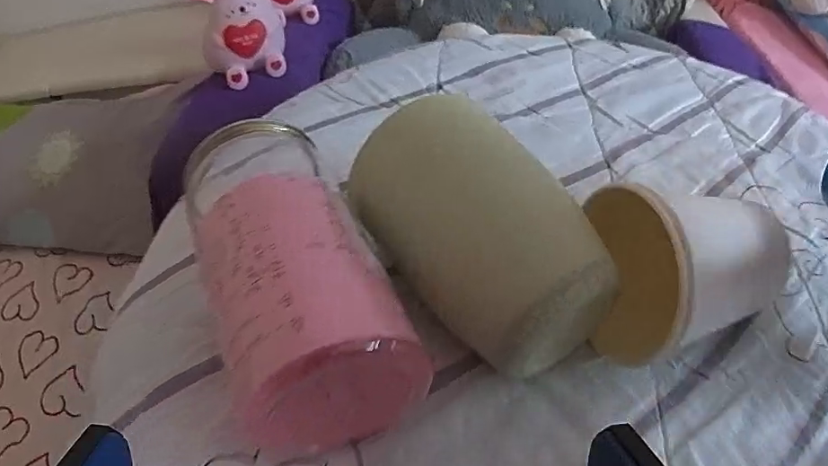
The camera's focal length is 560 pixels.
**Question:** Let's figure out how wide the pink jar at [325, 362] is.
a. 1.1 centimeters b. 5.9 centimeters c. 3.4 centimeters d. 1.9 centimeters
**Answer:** b.

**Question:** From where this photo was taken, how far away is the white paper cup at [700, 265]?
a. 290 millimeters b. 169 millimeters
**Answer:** b.

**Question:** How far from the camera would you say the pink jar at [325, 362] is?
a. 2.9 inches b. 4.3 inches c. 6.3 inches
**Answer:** c.

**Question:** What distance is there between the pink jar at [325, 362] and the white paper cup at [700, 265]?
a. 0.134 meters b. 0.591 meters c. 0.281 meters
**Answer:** a.

